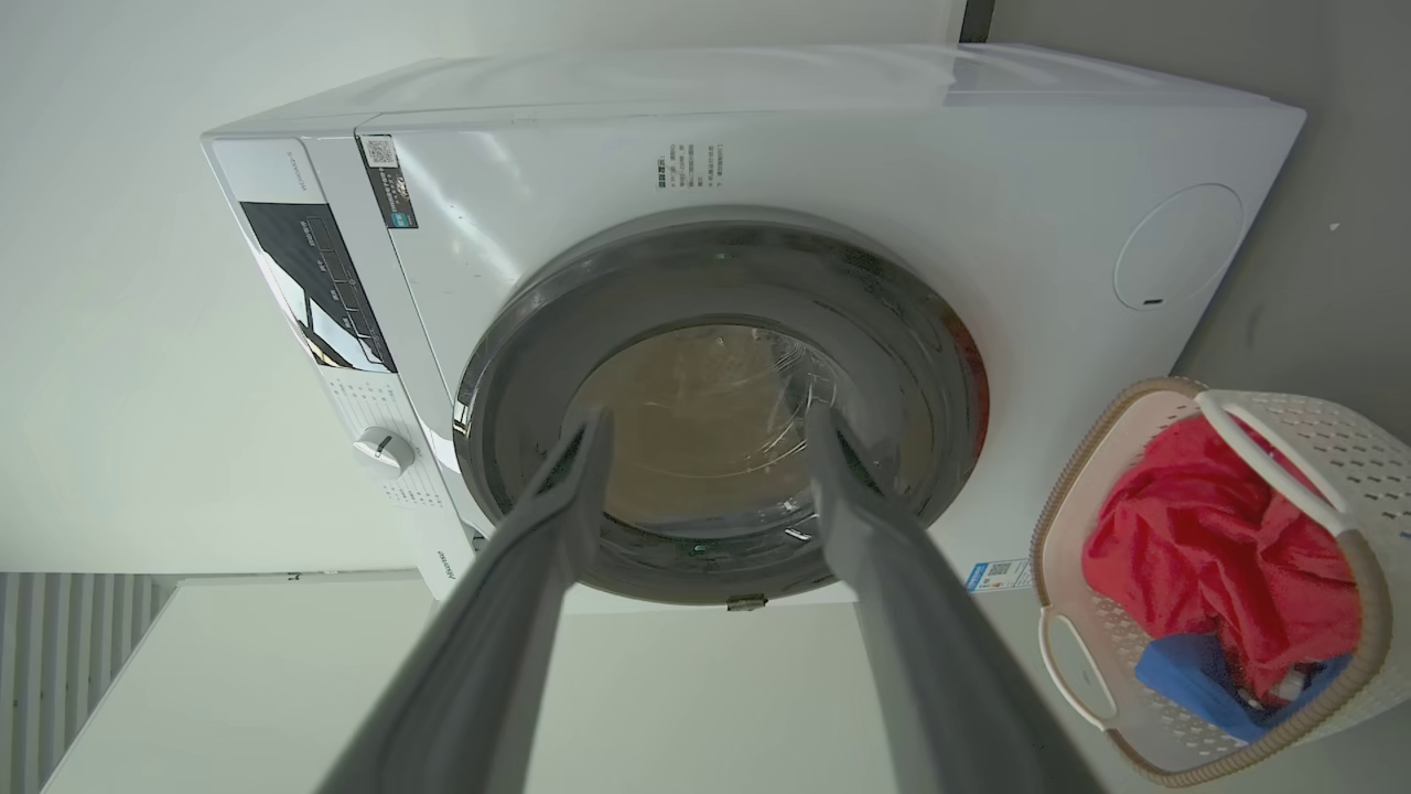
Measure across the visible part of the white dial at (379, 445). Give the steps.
Actual span ≈ 5.3 cm
Edge pixels: (365, 431), (404, 470)
Apparent span = √((404 - 365)² + (470 - 431)²) = 55 px
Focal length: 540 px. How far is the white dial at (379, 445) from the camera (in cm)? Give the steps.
Depth = focal length × actual span / apparent span = 540 × 5.3 / 55 = 52.0 cm
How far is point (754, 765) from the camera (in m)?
1.176
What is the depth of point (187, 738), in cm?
124.0
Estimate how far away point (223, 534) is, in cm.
142.8
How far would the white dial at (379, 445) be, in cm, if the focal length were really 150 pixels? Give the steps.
Depth = focal length × actual span / apparent span = 150 × 5.3 / 55 = 14.5 cm
